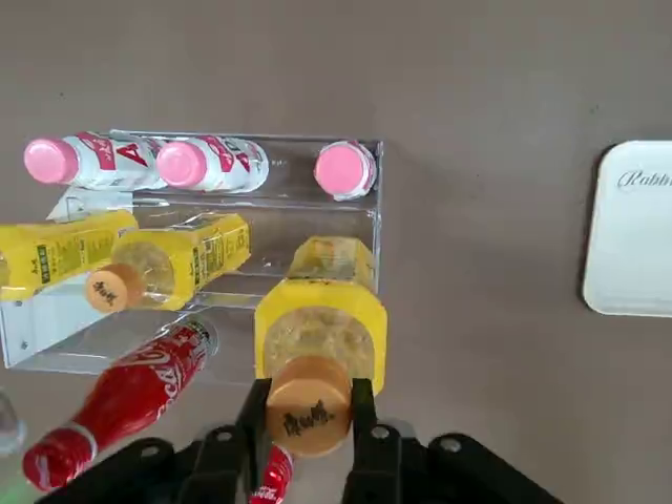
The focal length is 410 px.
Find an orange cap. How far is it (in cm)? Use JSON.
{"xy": [309, 396], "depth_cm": 13.1}
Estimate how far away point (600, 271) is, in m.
0.526
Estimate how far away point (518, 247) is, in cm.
53.2
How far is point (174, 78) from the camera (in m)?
0.530
